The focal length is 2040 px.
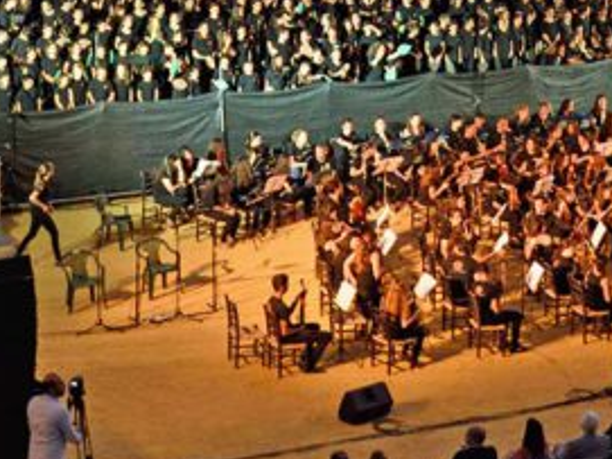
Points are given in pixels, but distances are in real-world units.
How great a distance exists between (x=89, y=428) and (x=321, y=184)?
6.59 m

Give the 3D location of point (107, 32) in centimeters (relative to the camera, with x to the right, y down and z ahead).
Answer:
(-301, -299, 3133)

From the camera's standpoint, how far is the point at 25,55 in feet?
99.3

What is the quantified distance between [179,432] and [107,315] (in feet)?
13.8

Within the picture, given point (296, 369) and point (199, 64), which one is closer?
point (296, 369)

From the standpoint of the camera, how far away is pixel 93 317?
82.1 ft

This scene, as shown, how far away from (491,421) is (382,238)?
3390mm

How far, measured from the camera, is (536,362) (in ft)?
76.9

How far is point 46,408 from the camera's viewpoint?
57.3ft

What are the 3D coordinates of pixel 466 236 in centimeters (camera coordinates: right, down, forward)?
(200, 9, 2544)

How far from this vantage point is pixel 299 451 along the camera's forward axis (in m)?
20.6

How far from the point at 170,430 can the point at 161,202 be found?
7962 mm

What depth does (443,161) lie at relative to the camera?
2798 centimetres

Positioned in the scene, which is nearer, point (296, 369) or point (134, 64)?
point (296, 369)

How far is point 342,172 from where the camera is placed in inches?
1128

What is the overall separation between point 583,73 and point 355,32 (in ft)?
12.2

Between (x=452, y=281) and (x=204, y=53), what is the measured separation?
30.2ft

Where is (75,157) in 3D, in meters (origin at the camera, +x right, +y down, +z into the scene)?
(-3.26, -1.03, 29.38)

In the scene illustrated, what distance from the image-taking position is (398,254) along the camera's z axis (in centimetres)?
2699

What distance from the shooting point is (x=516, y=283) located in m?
26.0
